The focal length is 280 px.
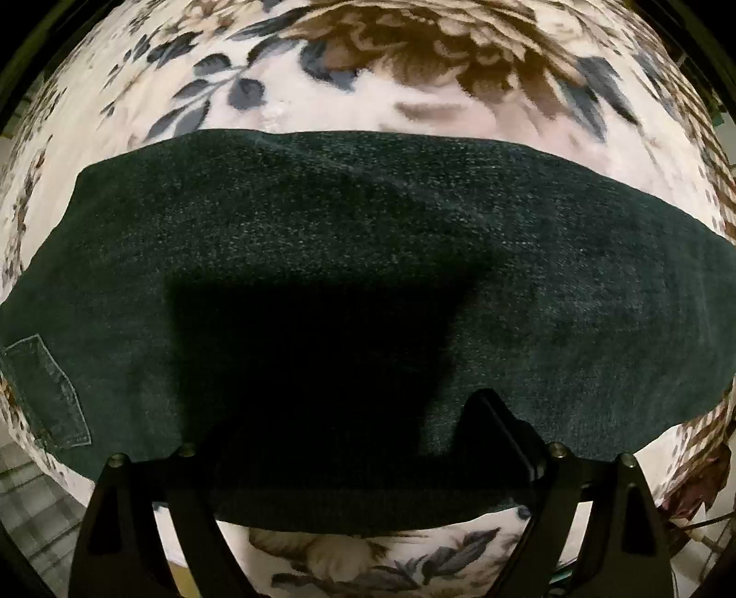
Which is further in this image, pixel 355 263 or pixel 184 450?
pixel 355 263

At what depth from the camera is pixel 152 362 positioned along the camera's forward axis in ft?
0.353

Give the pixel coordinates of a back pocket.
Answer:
(46, 391)

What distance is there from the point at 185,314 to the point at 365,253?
8.6cm

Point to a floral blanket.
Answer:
(368, 69)

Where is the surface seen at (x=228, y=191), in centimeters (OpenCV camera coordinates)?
(-6.2, -5.2, 10.3)

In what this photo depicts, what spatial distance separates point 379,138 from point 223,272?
0.296ft

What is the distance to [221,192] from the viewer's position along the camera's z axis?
10.3 cm

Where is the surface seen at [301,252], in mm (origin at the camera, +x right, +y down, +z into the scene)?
(-28, -23, 108)

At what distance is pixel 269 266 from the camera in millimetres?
107

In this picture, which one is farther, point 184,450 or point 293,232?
point 293,232

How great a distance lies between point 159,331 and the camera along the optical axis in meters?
0.107

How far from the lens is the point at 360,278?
0.111 meters

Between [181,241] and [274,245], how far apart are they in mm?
48

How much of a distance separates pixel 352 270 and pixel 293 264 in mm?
24

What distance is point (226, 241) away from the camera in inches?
4.13

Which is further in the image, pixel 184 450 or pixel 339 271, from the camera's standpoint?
pixel 339 271

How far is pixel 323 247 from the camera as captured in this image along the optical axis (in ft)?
0.356

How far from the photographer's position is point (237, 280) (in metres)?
0.107
